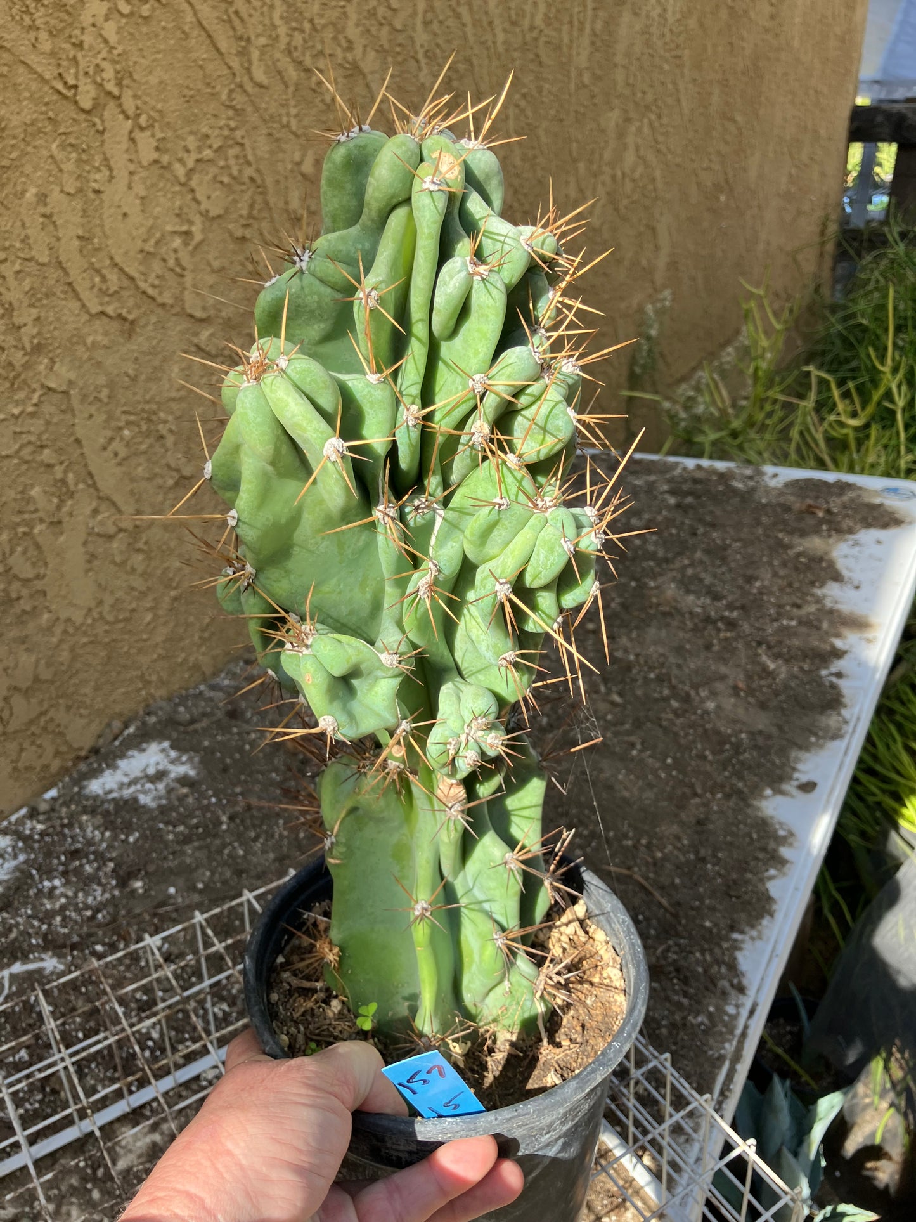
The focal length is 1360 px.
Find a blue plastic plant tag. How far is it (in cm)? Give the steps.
Location: (433, 1087)
Endpoints: (386, 1066), (483, 1111)
Span in pixels = sqrt((483 - 386)^2 + (1111 - 1066)^2) = 107 px
Physical span ≈ 4.2 cm
Depth = focal length * physical span / span in pixels = 1360 * 4.2 / 107 = 53.4 cm
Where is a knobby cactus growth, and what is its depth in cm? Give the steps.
Location: (418, 548)
Endpoints: (433, 1032), (440, 78)
Span in pixels = sqrt((440 - 433)^2 + (1032 - 78)^2) = 954 px
Physical span ≈ 35.5 cm
Depth = focal length * physical span / span in pixels = 1360 * 35.5 / 954 = 50.6 cm
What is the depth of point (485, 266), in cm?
48.0
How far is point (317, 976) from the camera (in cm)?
60.9
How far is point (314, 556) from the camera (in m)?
0.500
